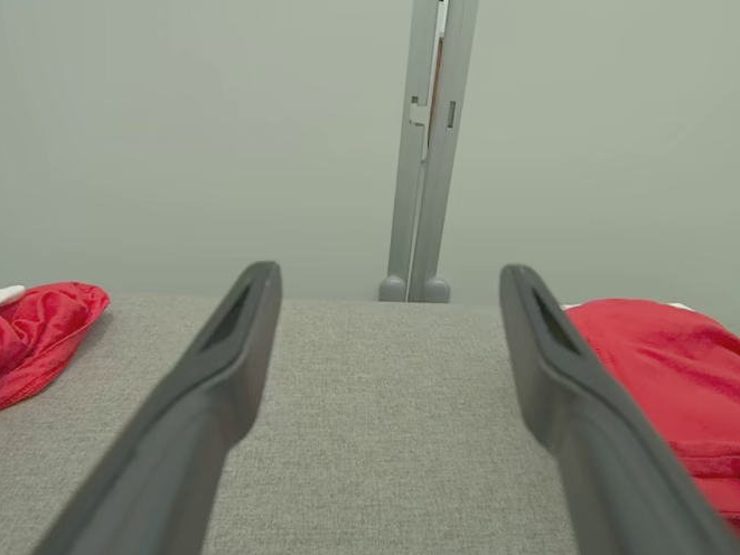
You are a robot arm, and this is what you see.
Q: Quick one: depth of the spot at pixel (453, 508)? (Unit: meters) No need to be exact. Return JSON.
A: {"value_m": 0.28}
Q: Quick one: depth of the spot at pixel (37, 354)? (Unit: meters) No need to be exact. Return JSON.
A: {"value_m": 0.35}
Q: Quick one: depth of the spot at pixel (664, 218)? (Unit: meters) No need to be exact. Return JSON.
A: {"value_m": 0.82}
Q: Quick one: depth of the spot at pixel (711, 332)? (Unit: meters) No need to be exact. Return JSON.
A: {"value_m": 0.35}
Q: Quick one: depth of the spot at pixel (586, 69)? (Unit: meters) No need to be exact. Return JSON.
A: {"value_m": 0.71}
